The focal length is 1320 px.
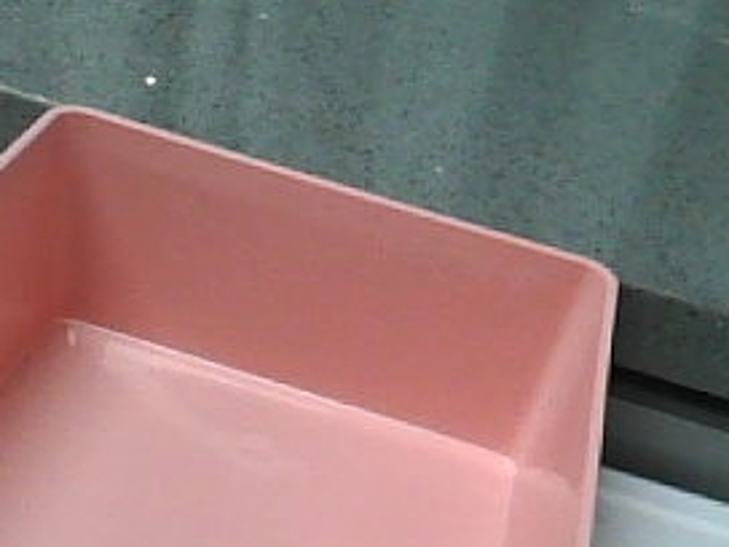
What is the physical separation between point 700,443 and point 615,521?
55 mm

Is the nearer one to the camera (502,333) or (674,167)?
(502,333)

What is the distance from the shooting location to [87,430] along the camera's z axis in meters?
0.523

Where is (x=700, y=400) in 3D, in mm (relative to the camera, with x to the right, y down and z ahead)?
(145, 55, 576)

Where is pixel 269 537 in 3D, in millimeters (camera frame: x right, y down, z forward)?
(-36, 100, 495)

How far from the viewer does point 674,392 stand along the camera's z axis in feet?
1.889

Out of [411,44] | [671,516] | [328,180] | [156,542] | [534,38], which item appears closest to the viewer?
[156,542]

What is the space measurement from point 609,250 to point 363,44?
0.207m

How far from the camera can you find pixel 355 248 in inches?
21.28

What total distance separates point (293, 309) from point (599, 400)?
152mm

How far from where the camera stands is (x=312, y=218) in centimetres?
53.7

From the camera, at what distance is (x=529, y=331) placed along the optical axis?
0.544m

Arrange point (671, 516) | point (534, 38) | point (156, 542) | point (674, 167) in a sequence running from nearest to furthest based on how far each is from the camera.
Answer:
point (156, 542) → point (671, 516) → point (674, 167) → point (534, 38)

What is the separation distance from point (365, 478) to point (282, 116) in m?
0.172

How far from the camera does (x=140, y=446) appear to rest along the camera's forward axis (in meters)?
0.522

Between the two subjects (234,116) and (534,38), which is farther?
(534,38)

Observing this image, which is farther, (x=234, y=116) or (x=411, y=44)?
(x=411, y=44)

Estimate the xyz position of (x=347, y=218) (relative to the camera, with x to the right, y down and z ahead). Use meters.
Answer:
(-0.007, -0.022, 0.534)

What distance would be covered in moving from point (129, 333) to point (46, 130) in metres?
0.103

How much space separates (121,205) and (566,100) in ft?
0.867

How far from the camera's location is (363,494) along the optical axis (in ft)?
1.741

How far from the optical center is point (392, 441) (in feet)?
1.855

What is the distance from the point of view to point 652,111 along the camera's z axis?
0.722 meters
